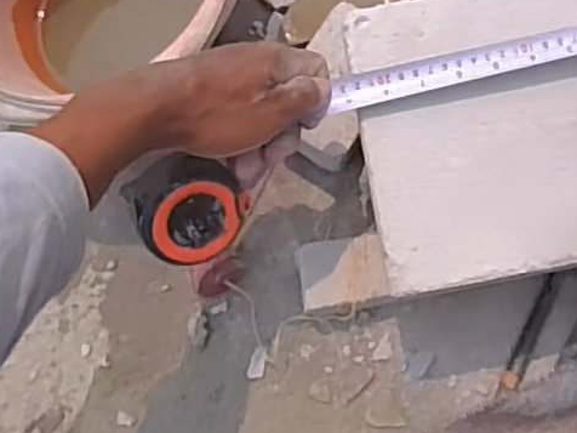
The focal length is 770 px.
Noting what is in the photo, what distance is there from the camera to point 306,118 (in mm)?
500

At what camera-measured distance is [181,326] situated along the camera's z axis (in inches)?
25.83

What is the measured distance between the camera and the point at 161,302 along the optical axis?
66.1 centimetres

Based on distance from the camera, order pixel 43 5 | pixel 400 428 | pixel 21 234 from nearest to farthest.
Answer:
pixel 21 234 → pixel 400 428 → pixel 43 5

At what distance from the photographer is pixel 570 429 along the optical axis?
0.59 meters

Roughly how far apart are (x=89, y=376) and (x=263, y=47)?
0.34 m

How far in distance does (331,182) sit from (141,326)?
0.633 ft

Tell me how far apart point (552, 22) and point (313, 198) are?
25.2cm

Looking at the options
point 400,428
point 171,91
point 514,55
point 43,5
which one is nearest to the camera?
point 171,91

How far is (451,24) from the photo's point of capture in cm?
51.5

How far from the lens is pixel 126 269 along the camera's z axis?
0.67 metres

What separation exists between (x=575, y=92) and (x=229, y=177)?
23.9 cm

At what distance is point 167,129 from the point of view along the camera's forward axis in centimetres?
42.2

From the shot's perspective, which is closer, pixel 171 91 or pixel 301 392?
pixel 171 91

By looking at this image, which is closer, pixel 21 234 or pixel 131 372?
pixel 21 234

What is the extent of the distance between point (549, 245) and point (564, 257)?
0.47 inches

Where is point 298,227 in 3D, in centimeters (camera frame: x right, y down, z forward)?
(1.0, 0.8, 66.1)

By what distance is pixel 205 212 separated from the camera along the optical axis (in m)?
0.51

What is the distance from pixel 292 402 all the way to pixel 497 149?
0.884 feet

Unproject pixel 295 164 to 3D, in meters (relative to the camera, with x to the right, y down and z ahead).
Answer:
(0.007, -0.046, 0.665)

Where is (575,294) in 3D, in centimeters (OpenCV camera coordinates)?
(23.1, 6.3, 61.2)

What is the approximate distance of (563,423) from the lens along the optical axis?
594 mm
